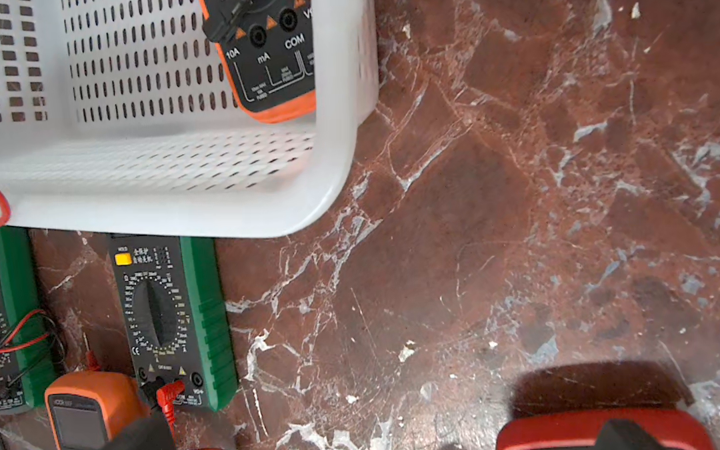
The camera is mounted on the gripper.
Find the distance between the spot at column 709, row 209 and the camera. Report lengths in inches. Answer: 7.1 inches
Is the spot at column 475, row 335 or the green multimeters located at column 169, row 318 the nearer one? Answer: The spot at column 475, row 335
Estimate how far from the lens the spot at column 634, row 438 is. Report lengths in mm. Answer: 86 millimeters
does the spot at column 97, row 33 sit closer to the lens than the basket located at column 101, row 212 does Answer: No
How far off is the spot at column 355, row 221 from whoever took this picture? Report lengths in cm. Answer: 26.2 centimeters
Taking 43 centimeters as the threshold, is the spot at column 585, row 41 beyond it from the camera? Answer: No
